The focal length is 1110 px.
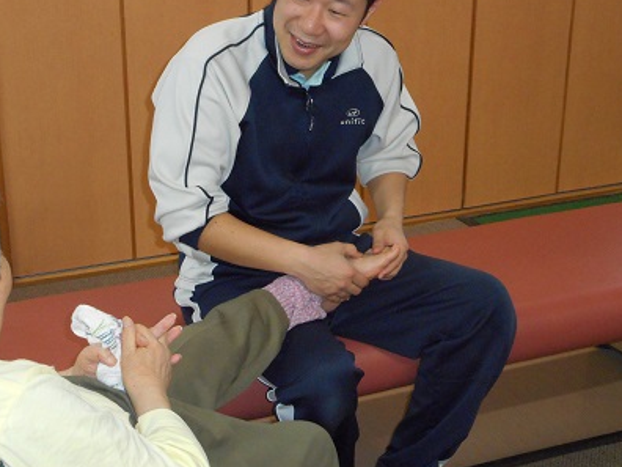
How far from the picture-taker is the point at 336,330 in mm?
2343

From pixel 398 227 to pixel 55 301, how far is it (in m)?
0.78

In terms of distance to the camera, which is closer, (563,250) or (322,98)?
(322,98)

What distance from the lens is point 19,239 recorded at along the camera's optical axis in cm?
356

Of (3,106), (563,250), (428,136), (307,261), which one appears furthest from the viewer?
(428,136)

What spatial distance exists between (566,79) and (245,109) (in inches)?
92.9

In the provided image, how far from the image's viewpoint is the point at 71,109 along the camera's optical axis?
347cm

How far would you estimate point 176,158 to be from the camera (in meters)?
2.15

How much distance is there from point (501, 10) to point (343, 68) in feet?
6.15

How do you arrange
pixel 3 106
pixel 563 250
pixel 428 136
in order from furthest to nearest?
pixel 428 136
pixel 3 106
pixel 563 250

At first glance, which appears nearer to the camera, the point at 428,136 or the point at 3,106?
the point at 3,106

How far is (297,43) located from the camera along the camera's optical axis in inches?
85.0

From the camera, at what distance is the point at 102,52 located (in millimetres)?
3461

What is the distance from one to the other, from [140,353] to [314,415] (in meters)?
0.61

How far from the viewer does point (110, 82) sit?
11.5ft

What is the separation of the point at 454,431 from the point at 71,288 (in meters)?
1.75

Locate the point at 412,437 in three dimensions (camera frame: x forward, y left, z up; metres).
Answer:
(2.28, -0.21, -0.42)

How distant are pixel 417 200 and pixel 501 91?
502 millimetres

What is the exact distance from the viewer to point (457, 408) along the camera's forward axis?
2.25m

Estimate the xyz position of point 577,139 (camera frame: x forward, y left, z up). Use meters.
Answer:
(4.36, -1.03, 0.36)

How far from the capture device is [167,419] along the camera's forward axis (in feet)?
4.73

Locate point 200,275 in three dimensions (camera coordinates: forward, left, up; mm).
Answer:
(2283, 228, -87)

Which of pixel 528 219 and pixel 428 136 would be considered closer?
pixel 528 219
